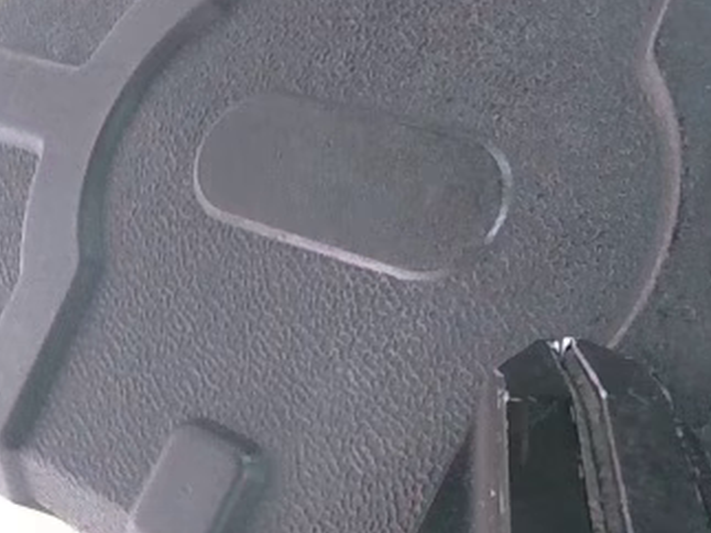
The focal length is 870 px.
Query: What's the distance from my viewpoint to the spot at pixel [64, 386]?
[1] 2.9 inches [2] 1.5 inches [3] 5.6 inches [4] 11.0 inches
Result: 3
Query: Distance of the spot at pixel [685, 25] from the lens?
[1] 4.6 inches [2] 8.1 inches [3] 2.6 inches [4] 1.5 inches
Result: 1
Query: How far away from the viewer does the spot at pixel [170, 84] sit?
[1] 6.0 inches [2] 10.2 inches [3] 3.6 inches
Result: 1
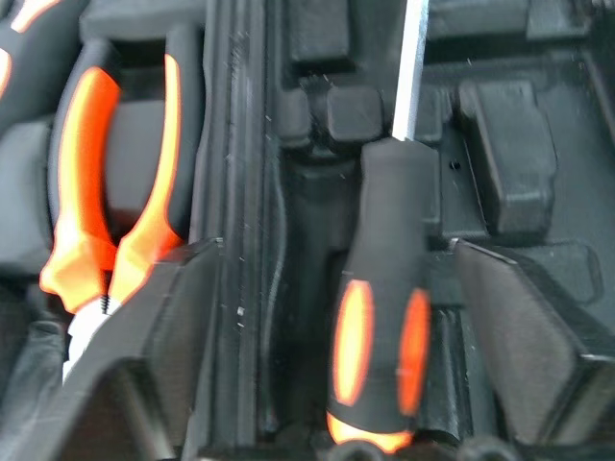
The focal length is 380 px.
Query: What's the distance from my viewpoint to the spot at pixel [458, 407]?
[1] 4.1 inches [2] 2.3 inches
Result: 1
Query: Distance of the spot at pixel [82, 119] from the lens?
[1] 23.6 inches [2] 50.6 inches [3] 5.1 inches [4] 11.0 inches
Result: 3
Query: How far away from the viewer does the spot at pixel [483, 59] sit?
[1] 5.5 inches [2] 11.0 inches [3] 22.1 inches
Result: 1
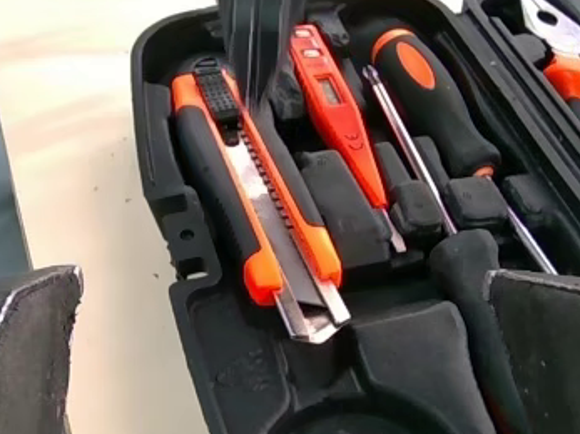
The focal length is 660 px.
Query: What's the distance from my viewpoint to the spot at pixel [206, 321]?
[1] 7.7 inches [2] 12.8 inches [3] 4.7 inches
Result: 1
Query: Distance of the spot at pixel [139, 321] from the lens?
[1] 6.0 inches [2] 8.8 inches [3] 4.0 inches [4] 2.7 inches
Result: 2
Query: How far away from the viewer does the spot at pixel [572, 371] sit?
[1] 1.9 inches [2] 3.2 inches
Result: 2
